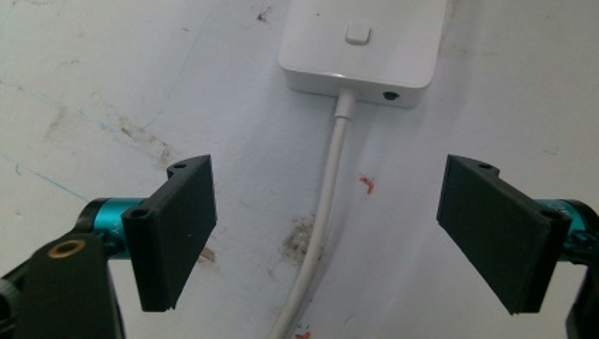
Tell me how far into the scene the spot at <462, 288> sits, measured from the camera. I need it in millimeters. A rough figure will do.
Answer:
Approx. 168 millimeters
What's the additional depth of the spot at <45, 198> compared with the spot at <175, 225>? I need it in millimeters. A rough figure will do.
Answer:
Approx. 145 millimeters
Kindly provide the distance between the spot at <45, 198> and the spot at <153, 98>. I need it in millimeters. A rough figure will do.
Answer:
Approx. 109 millimeters
How far from the camera would you say the spot at <115, 116> is? I need it in millimeters. A rough figure will do.
Answer:
Approx. 224 millimeters
I'd like the distance from the camera to the spot at <123, 311>. I need it in millimeters. A rough figure will do.
Answer:
Approx. 199 millimeters
